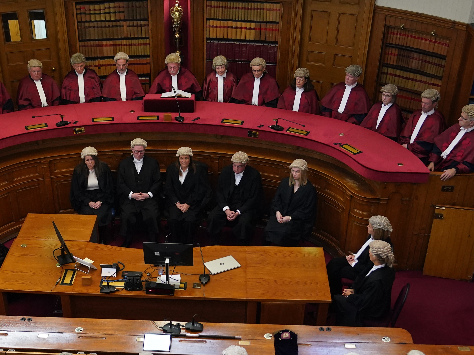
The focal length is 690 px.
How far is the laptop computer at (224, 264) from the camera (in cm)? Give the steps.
Endpoints: (207, 269), (236, 260)
True size ≈ 32.0 cm
Apparent size = √((236 - 207)² + (269 - 260)²) = 30 px
Distance from the camera = focal length · true size / apparent size = 690 · 32.0 / 30 = 736.0 cm
